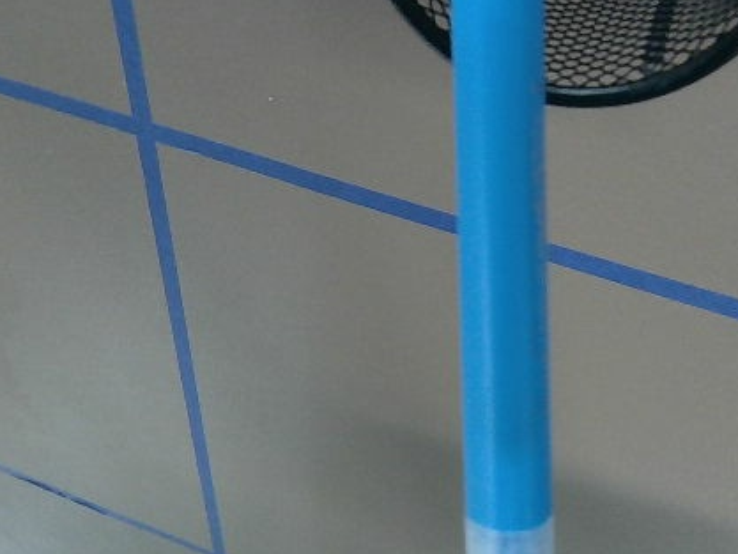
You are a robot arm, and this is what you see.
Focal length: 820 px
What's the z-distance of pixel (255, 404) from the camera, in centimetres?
Roughly 49.6 centimetres from the viewpoint.
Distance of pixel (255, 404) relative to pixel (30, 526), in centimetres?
It's about 40.3 centimetres.
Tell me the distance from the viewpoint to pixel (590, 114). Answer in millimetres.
Close to 284 millimetres.
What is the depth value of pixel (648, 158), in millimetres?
Pixel (648, 158) sits about 286 millimetres away.
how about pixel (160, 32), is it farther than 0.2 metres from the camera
Yes.
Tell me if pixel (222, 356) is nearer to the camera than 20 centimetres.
No.
